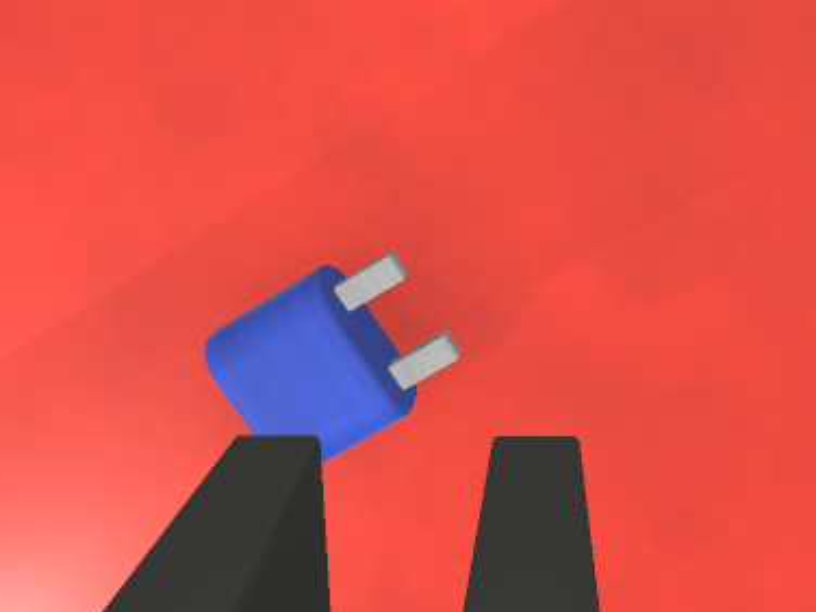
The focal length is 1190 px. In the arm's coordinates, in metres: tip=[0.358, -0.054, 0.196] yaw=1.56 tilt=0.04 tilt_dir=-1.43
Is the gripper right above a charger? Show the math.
Charger: at (322, 359)
Going straight down, the gripper lands at: (544, 145)
Offset right in the image ≈ -0.048 m
Offset up in the image ≈ -0.044 m
Image right, in the arm's axes = (cos(yaw), sin(yaw)) = (cos(1.56), sin(1.56)) = (0.011, 1.000)
Image up, in the arm's axes = (-sin(yaw), cos(yaw)) = (-1.000, 0.011)
Move = offset right × image right + offset up × image up = -0.048 × (0.011, 1.000) + (-0.044) × (-1.000, 0.011) = (0.043, -0.048) m
Goal = tip + move = (0.358, -0.054) + (0.043, -0.048) = (0.401, -0.102) m
Distance to move = √(0.043² + (-0.048)²) = 0.064 m
Lined up (within 0.02 m)? 0.064 ≥ 0.02, so no
